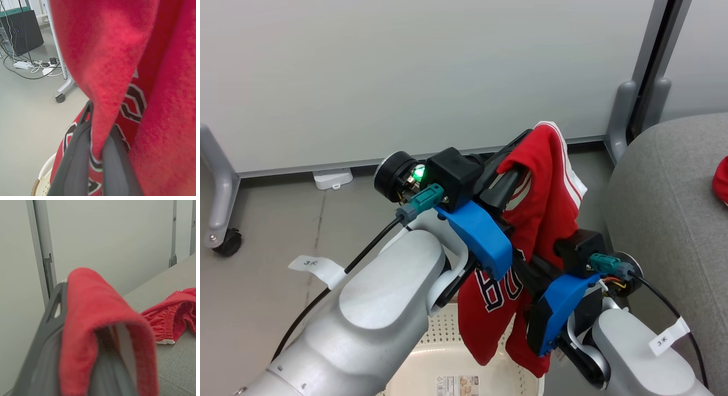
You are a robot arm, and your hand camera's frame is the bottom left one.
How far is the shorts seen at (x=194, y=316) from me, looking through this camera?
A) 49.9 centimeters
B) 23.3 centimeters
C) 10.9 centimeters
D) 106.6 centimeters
A) 49.9 centimeters
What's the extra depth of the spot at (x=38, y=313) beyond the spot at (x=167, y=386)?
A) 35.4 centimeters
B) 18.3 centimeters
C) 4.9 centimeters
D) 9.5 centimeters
A) 35.4 centimeters
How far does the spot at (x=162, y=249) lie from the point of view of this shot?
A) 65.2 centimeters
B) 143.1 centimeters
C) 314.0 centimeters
B) 143.1 centimeters
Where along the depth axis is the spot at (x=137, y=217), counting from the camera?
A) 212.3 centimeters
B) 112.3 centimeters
B) 112.3 centimeters
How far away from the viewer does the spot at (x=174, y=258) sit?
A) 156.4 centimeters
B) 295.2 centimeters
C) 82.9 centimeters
A) 156.4 centimeters
